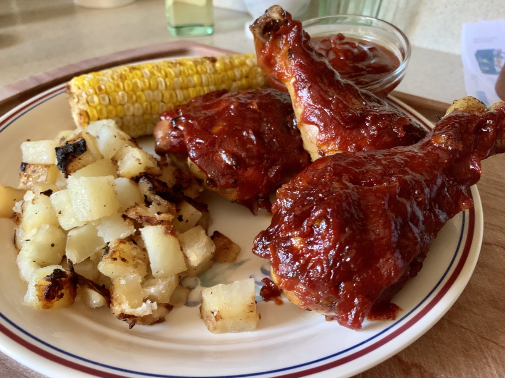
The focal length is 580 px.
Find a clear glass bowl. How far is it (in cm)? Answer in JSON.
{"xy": [370, 35], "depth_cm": 45.1}
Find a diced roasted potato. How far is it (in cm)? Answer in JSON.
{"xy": [229, 307], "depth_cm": 29.1}
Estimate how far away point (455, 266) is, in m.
0.302
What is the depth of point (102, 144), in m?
0.342
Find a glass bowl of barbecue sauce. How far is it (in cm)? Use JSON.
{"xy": [361, 50], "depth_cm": 42.0}
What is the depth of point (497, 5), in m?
0.521
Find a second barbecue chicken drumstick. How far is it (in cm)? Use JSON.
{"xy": [326, 93], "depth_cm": 33.5}
